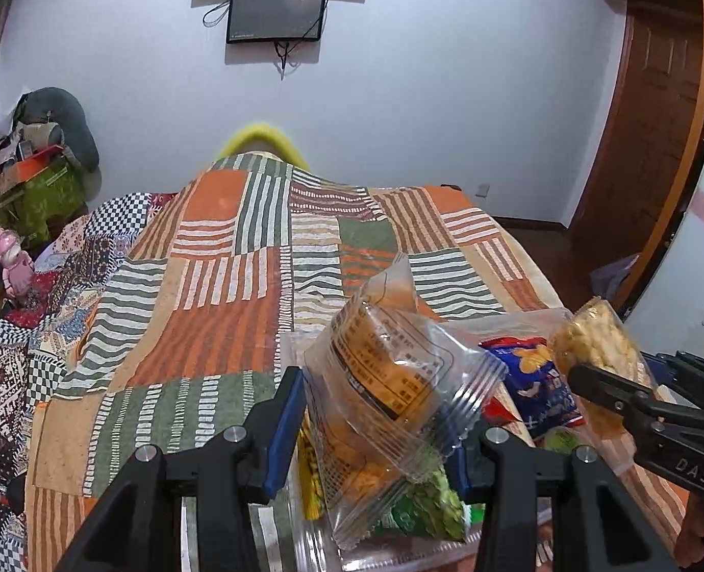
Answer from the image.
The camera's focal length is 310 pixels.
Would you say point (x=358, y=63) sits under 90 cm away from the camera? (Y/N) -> N.
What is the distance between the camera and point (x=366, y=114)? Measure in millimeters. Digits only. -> 1340
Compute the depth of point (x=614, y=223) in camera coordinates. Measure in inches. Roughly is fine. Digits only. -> 58
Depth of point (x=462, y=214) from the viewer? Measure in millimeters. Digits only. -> 643
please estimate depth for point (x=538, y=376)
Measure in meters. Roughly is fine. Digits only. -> 0.20
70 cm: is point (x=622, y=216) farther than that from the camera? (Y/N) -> Y.
